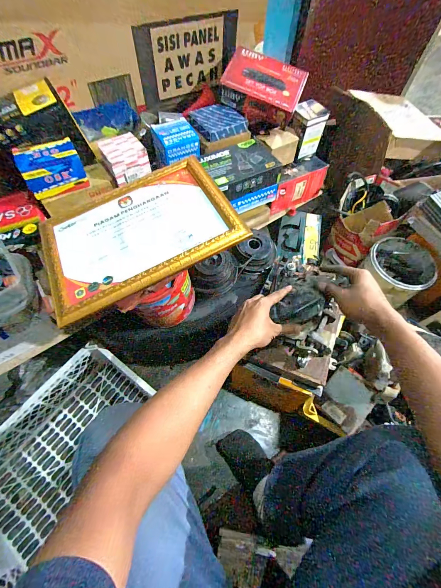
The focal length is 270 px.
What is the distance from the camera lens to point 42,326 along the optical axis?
565 millimetres

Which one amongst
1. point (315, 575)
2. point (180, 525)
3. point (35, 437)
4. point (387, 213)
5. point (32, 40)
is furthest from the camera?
point (387, 213)

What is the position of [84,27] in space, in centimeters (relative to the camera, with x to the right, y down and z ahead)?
(-27.7, -54.3, 55.2)

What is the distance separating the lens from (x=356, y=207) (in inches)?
35.42

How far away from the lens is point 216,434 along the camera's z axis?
2.372 ft

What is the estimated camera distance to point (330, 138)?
835mm

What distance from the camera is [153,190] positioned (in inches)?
21.49

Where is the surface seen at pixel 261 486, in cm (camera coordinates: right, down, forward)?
(9.1, 42.7, 60.2)

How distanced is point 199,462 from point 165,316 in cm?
39.8

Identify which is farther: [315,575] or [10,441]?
[10,441]

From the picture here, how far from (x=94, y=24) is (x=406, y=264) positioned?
968mm

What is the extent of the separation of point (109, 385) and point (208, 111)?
76.5cm

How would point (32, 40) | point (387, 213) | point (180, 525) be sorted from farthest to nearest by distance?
point (387, 213) > point (32, 40) > point (180, 525)

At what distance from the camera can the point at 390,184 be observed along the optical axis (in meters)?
0.88

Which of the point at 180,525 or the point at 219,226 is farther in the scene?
the point at 219,226

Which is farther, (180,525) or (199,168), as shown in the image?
(199,168)

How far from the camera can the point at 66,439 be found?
0.68 metres

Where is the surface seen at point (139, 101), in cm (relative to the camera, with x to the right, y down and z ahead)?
(-20.5, -49.0, 68.9)

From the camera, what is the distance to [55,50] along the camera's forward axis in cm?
54.9

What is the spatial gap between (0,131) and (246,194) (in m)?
0.50

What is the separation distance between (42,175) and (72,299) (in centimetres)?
29.0

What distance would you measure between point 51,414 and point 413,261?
1.08 meters

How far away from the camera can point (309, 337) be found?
53.9 cm
